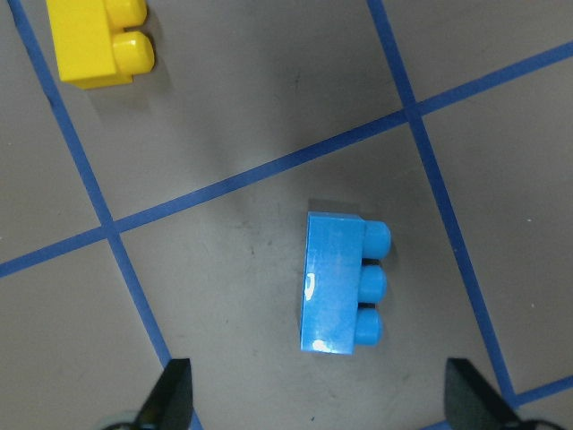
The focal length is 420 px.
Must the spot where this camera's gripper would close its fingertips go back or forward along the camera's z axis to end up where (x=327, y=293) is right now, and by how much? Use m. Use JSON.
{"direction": "forward", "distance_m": 0.125}

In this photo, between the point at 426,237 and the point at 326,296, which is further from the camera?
the point at 426,237

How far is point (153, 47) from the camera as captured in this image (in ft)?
0.972

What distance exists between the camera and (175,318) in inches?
12.66

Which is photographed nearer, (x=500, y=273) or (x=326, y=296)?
(x=326, y=296)

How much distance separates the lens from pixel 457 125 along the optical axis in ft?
0.983

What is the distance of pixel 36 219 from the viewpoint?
0.313 meters

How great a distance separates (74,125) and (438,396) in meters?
0.345

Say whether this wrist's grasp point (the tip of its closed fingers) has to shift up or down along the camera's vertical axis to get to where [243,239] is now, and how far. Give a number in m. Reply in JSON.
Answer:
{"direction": "up", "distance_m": 0.040}

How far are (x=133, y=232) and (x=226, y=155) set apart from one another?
0.091 m

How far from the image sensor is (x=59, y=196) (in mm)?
311

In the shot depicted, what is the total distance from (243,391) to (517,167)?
0.877 feet

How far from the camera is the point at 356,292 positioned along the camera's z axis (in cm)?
28.5

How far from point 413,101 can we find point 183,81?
0.545ft

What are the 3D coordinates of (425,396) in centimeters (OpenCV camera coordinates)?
(10.8, 14.1, 32.6)

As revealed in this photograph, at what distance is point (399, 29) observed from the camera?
292mm

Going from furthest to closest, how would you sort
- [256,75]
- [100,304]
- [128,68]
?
[100,304]
[256,75]
[128,68]

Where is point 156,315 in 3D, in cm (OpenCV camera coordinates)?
(-10.3, 7.7, 32.2)

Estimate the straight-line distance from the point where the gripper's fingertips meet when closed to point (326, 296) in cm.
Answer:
12.6

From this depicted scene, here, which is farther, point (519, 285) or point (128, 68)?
point (519, 285)

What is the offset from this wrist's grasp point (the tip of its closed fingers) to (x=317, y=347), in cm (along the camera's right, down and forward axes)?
(0.7, 3.3, 12.8)

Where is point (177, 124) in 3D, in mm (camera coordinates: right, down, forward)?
(-81, -67, 303)

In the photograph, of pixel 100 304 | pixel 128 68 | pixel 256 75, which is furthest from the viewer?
pixel 100 304

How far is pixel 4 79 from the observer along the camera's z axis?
0.300 meters

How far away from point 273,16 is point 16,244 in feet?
0.840

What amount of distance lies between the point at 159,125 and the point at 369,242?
0.172 m

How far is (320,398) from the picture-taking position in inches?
12.91
